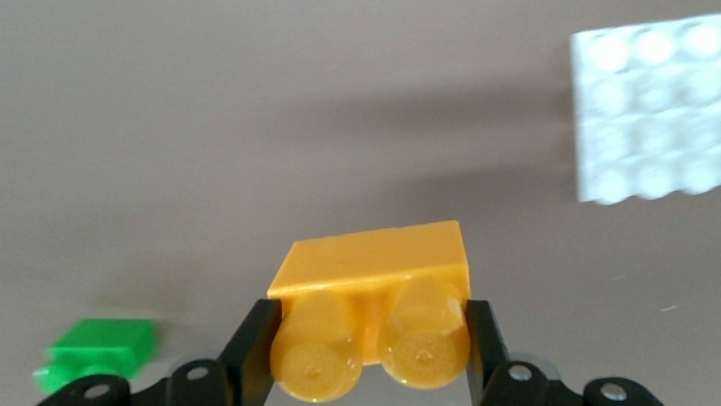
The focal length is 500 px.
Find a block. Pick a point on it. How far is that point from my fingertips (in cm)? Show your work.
Where the fingertips would meet: pixel (373, 324), depth ≈ 16.4 cm
Block: pixel (671, 117), depth ≈ 35.5 cm
Forward = object depth − fingertip depth = 35.5 − 16.4 = 19.1 cm
Right of the fingertips ≈ 20.1 cm
Down from the fingertips ≈ -7.5 cm
Straight-line distance = √(forward² + right² + down²) = √(19.1² + 20.1² + (-7.5)²) = 28.7 cm
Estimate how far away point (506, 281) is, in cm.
40.4
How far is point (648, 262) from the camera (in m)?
0.398
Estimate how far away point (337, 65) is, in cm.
35.9
